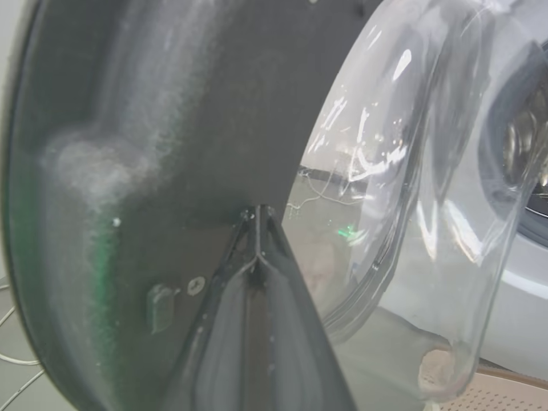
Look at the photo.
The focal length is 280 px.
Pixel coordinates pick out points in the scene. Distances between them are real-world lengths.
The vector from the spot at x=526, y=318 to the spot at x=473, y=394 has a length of 16.4 cm.
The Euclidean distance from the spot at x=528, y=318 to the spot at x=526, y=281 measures 7.3 cm.
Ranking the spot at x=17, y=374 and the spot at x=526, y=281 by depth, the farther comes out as the spot at x=17, y=374.
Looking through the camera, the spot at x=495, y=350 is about 55.2 cm away.
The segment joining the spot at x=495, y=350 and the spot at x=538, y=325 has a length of 10.6 cm.
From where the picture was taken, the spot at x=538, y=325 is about 48.3 cm away.
